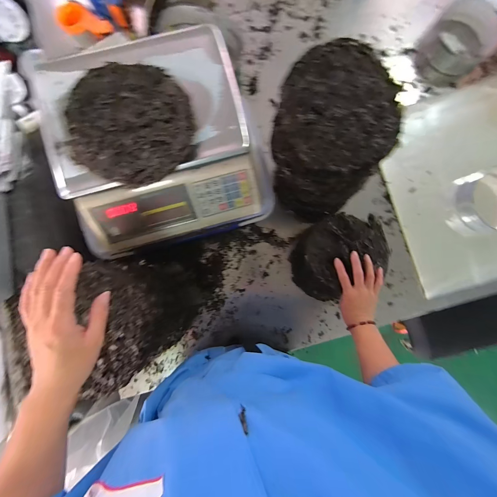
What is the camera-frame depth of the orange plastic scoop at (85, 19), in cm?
64.2
